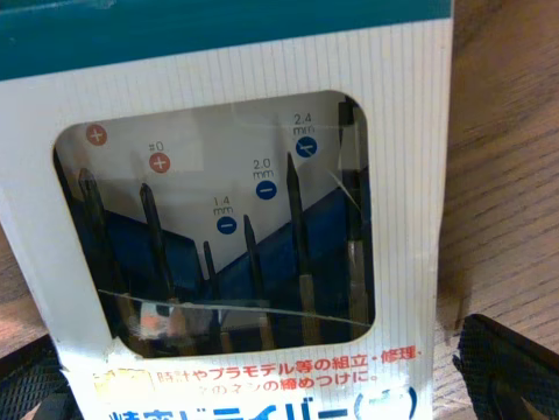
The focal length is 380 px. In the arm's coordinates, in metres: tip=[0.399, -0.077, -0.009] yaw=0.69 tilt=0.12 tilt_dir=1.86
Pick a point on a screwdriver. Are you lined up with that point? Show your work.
Screwdriver: at (310, 326)
Spot straight below the gripper: (274, 347)
Offset right in the picture ~ 0.007 m
Offset up in the picture ~ 0.019 m
Picture right, in the arm's axes = (cos(yaw), sin(yaw)) = (cos(0.69), sin(0.69)) = (0.771, 0.637)
Picture up, in the arm's axes = (-sin(yaw), cos(yaw)) = (-0.637, 0.771)
Move = offset right * picture right + offset up * picture up = 0.007 * (0.771, 0.637) + 0.019 * (-0.637, 0.771) = (-0.007, 0.019) m
New position = tip + move = (0.399, -0.077) + (-0.007, 0.019) = (0.392, -0.058) m
Length of the move = sqrt((-0.007)**2 + 0.019**2) = 0.02025 m
Lined up (within 0.02 m)? 0.02025 >= 0.02, so no
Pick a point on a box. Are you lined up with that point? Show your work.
Box: at (206, 134)
Spot straight below the gripper: (274, 347)
Offset right in the picture ~ -0.013 m
Offset up in the picture ~ 0.053 m
Picture right, in the arm's axes = (cos(yaw), sin(yaw)) = (cos(0.69), sin(0.69)) = (0.771, 0.637)
Picture up, in the arm's axes = (-sin(yaw), cos(yaw)) = (-0.637, 0.771)
Move = offset right * picture right + offset up * picture up = -0.013 * (0.771, 0.637) + 0.053 * (-0.637, 0.771) = (-0.044, 0.033) m
New position = tip + move = (0.399, -0.077) + (-0.044, 0.033) = (0.355, -0.044) m
Length of the move = sqrt((-0.044)**2 + 0.033**2) = 0.055 m
Lined up (within 0.02 m)? 0.055 >= 0.02, so no
